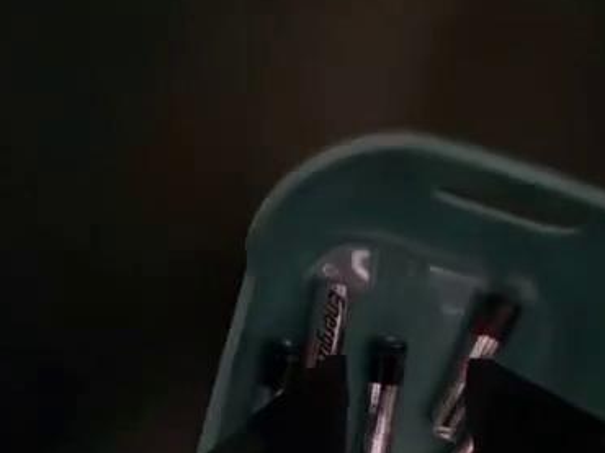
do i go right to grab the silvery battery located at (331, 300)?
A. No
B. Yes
A. No
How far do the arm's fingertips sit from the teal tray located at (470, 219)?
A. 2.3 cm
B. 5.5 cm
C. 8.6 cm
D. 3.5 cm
B. 5.5 cm
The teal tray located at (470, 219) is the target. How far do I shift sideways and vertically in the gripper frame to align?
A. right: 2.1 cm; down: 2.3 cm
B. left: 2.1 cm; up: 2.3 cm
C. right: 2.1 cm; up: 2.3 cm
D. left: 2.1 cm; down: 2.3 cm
C. right: 2.1 cm; up: 2.3 cm
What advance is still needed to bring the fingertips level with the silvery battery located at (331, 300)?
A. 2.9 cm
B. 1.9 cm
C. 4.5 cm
C. 4.5 cm
